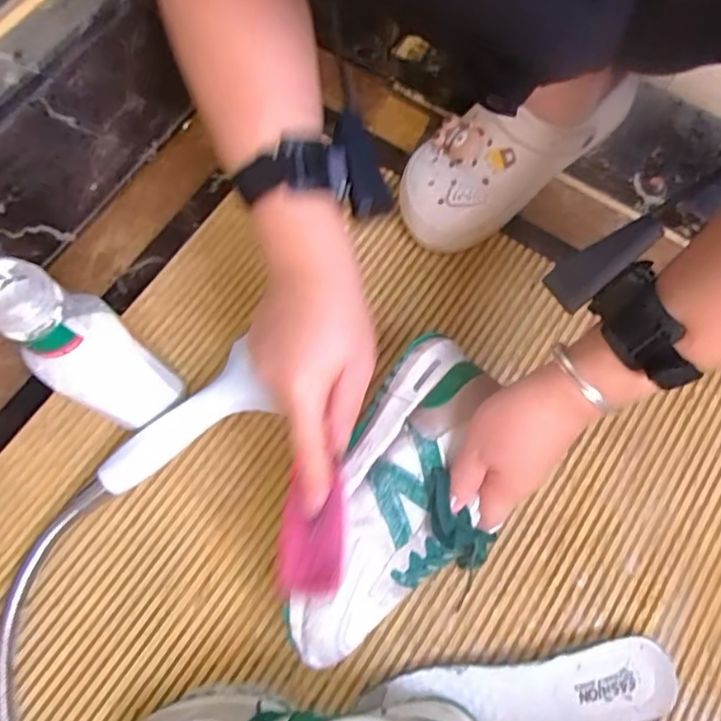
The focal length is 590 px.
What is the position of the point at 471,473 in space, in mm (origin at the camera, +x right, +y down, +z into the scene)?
(75, 76, 388)

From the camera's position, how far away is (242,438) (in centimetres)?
50.6

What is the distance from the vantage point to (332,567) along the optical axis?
0.360m

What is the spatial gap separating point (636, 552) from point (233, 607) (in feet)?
1.055

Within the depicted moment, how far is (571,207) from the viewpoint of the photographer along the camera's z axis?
0.589 m

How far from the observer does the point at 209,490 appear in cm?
49.2

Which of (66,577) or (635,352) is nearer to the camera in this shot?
(635,352)

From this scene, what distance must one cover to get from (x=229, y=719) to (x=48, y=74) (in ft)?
1.611

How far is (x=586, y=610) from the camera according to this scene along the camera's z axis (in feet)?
1.447

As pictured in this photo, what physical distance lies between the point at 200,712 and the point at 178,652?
0.214ft

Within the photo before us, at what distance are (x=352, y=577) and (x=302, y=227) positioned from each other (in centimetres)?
22.3

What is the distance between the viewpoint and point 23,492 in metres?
0.498

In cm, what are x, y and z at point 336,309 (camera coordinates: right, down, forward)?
(-1.3, -3.1, 37.1)

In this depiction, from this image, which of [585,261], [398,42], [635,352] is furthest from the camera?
[398,42]

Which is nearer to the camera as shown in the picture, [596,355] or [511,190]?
[596,355]

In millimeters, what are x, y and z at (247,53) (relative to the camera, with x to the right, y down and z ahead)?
(-60, -166, 337)

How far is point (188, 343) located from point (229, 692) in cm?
28.6

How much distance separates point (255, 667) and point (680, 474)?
0.373 metres

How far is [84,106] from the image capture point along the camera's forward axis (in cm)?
53.0

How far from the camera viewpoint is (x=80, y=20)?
0.492m

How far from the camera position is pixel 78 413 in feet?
1.702

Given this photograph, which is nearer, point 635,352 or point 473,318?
point 635,352

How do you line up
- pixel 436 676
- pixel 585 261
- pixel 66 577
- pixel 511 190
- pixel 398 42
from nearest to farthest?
pixel 585 261, pixel 436 676, pixel 66 577, pixel 511 190, pixel 398 42
